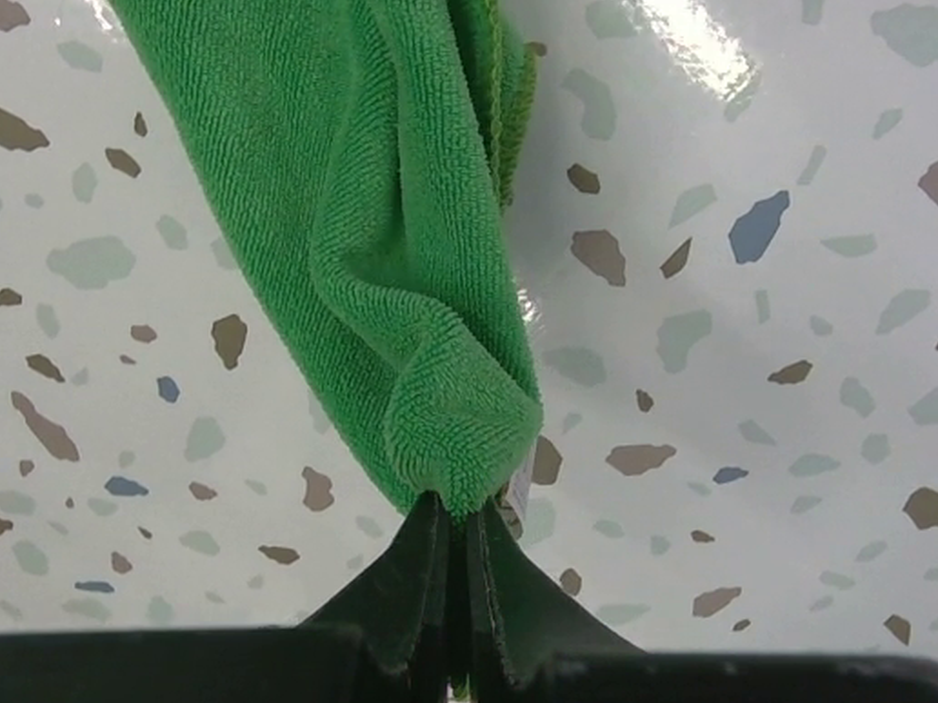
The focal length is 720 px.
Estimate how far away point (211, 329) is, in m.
0.23
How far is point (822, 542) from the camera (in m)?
0.26
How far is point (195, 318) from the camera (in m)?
0.23
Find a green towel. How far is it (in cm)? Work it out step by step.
Pixel: (348, 109)
Edges: (242, 266), (523, 128)
Span in the image = sqrt((523 - 242)**2 + (266 - 128)**2) = 313 px
Actual span ~ 8.2 cm
Depth = focal length * actual span / span in the image = 720 * 8.2 / 313 = 18.9 cm
